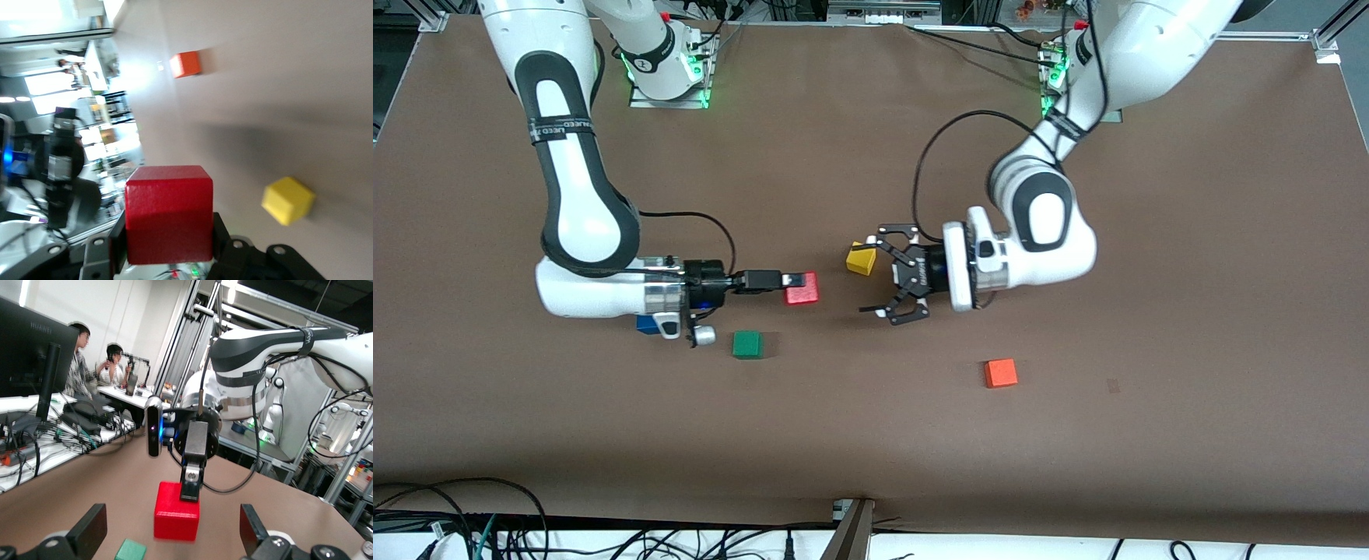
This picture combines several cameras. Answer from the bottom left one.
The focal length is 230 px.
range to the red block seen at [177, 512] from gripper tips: 5.5 inches
